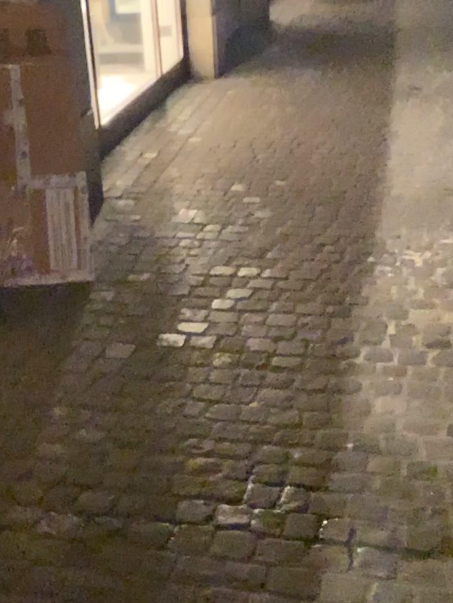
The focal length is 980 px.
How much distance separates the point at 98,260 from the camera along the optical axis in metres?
3.89

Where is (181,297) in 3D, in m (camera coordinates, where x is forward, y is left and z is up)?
(3.51, 0.16, 0.02)

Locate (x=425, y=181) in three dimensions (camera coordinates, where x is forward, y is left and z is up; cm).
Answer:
(471, -95, 57)

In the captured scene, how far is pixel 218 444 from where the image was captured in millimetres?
2581

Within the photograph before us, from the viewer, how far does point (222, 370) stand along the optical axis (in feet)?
9.75

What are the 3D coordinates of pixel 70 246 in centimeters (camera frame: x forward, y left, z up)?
(369, 59, 21)

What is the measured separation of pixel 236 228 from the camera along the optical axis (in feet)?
13.7

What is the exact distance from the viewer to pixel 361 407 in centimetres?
273

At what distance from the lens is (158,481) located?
2.43m

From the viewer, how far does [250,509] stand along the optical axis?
7.57ft

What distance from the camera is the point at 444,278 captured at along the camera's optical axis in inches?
142

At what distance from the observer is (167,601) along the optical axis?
6.59 ft
